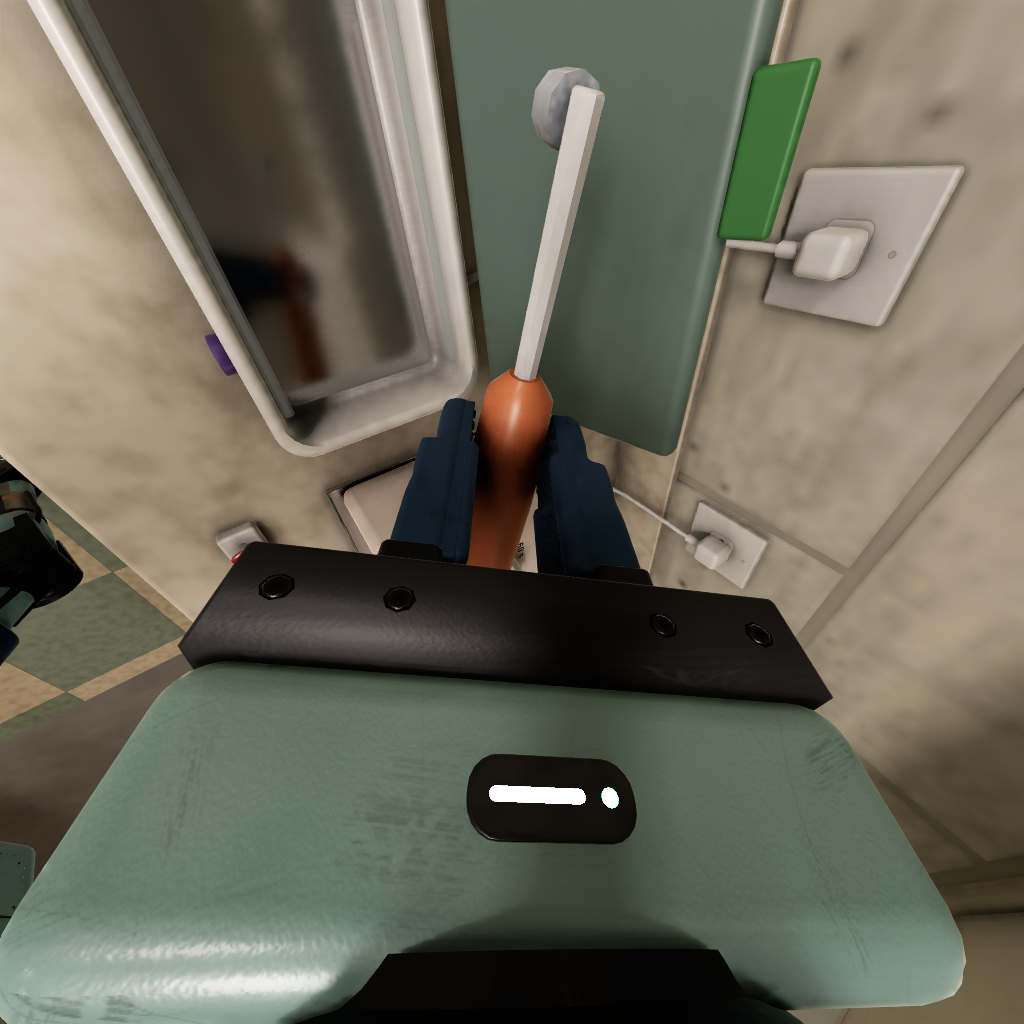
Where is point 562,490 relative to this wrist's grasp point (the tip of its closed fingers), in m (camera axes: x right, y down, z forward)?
(0.016, 0.021, -0.042)

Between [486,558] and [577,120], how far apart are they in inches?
5.31

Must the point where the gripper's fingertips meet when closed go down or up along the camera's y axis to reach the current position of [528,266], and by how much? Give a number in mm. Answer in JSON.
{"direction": "up", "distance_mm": 103}

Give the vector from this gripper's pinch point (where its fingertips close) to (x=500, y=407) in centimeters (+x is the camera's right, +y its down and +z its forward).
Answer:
(-0.2, -0.5, -2.9)

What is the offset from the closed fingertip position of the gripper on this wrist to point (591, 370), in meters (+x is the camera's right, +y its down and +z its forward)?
(0.046, -0.051, 0.069)

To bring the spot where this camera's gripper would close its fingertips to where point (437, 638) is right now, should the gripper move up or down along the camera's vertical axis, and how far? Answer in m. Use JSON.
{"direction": "down", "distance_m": 0.045}

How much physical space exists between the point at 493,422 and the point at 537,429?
0.047ft

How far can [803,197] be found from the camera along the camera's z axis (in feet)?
0.902

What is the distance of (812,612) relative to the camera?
421mm

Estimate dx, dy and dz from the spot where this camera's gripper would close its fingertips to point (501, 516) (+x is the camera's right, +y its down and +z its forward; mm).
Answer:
(-2, 29, -1)

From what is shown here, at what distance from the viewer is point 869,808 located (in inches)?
1.96

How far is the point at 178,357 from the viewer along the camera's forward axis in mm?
239

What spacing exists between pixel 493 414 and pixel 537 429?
0.58 inches

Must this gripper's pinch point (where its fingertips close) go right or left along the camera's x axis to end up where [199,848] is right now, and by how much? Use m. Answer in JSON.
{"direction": "left", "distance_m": 0.027}

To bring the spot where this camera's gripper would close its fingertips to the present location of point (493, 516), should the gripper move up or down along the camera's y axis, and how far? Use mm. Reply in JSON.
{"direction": "down", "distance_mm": 29}

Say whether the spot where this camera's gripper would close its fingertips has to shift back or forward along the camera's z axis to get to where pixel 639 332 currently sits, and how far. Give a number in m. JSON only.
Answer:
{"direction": "forward", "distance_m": 0.039}

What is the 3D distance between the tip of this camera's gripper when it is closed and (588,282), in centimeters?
10.2

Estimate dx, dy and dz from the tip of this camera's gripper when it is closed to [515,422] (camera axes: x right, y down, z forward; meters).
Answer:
(0.003, -0.001, -0.028)

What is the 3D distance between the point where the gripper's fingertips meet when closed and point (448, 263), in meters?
0.155

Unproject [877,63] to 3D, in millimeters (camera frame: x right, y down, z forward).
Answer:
(211, -259, 230)
